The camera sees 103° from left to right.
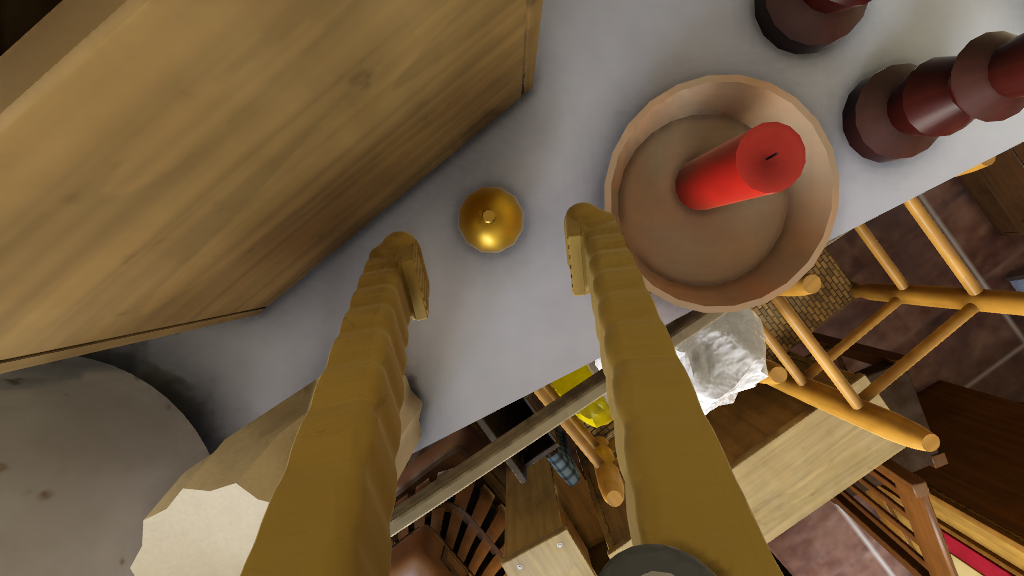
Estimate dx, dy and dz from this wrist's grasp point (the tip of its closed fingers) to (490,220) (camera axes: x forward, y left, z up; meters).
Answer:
(0.054, 0.005, 0.028)

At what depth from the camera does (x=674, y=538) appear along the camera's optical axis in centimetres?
6.3

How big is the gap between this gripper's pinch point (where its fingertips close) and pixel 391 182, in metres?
0.116

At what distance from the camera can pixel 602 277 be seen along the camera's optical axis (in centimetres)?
15.1

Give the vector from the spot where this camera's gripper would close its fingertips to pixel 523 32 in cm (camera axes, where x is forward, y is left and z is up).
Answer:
(0.4, -1.6, 12.8)

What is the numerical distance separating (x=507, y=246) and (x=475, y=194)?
0.149 ft

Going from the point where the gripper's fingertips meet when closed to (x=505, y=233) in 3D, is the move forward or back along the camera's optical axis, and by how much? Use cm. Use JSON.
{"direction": "forward", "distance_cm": 6.6}

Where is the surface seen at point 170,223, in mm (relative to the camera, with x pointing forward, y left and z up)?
(165, 137, 26)

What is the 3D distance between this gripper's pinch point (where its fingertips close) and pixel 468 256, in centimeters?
11.6

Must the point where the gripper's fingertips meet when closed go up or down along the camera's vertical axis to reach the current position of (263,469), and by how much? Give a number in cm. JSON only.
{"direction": "down", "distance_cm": 10.1}

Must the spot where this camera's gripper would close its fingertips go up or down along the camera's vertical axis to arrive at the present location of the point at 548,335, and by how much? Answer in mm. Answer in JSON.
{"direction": "down", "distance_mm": 60}

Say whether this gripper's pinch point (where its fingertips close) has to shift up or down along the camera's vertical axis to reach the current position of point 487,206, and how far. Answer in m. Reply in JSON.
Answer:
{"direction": "up", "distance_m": 0.039}

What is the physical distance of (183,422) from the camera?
32.3cm

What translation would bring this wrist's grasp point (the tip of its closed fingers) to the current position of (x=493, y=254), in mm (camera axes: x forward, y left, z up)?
(112, 6, 9)

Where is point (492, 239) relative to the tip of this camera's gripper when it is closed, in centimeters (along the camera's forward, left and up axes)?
(6.7, 0.5, 1.6)

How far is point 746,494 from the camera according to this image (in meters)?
0.882

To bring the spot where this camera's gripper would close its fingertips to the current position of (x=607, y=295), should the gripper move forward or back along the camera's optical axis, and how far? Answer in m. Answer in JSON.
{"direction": "back", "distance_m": 0.095}

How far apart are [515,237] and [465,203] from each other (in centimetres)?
4.5

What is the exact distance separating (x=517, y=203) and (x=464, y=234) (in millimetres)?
46

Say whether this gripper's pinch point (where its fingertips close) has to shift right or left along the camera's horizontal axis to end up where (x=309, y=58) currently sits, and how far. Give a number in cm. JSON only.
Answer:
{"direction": "left", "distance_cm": 6.0}
